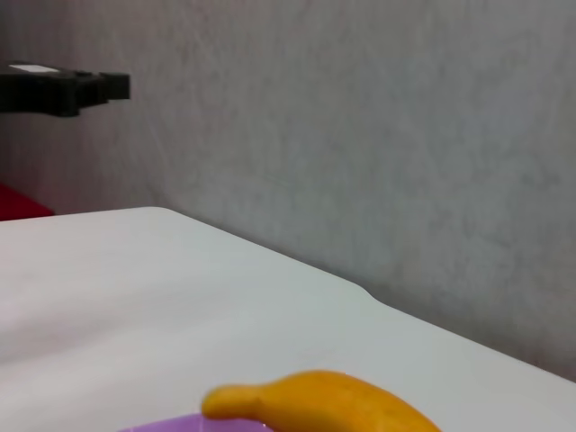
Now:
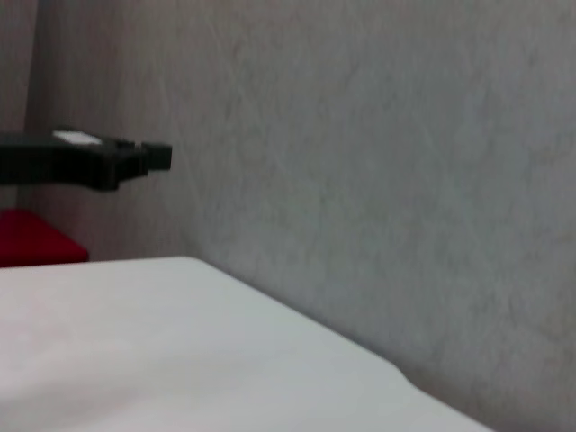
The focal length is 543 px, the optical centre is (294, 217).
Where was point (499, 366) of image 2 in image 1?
[456, 277]
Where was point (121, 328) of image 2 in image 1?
[96, 269]
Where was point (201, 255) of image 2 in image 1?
[168, 204]
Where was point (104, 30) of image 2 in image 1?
out of view
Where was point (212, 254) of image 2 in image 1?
[180, 202]
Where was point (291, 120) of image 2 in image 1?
[248, 60]
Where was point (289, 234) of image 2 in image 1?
[254, 174]
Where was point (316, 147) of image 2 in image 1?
[274, 85]
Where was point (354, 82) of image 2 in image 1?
[307, 17]
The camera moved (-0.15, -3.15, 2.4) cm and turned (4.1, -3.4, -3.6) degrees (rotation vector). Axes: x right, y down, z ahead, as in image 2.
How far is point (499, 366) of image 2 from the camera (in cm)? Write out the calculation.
Same point in image 1: (456, 277)
Lens distortion: small
Without the rotation = (456, 277) rotated by (-4.1, 3.4, 3.6) degrees = (488, 330)
Shift in y = 330 - 366 = -36 px
Pixels from centre = 330 - 217 = 113 px
Depth = (focal length × move down - pixels from centre × move ahead) / shift = (543 × (-3.15) - 113 × 2.4) / (-36) = (-1710.45 - 271.2) / (-36) = -1981.65 / (-36) = 55.0 cm
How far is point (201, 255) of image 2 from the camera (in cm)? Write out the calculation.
Same point in image 1: (168, 204)
Lens distortion: small
Without the rotation = (168, 204) rotated by (-4.1, 3.4, 3.6) degrees = (201, 236)
Shift in y = 236 - 255 = -19 px
Pixels from centre = 236 - 217 = 19 px
Depth = (focal length × move down - pixels from centre × move ahead) / shift = (543 × (-3.15) - 19 × 2.4) / (-19) = (-1710.45 - 45.6) / (-19) = -1756.05 / (-19) = 92.4 cm
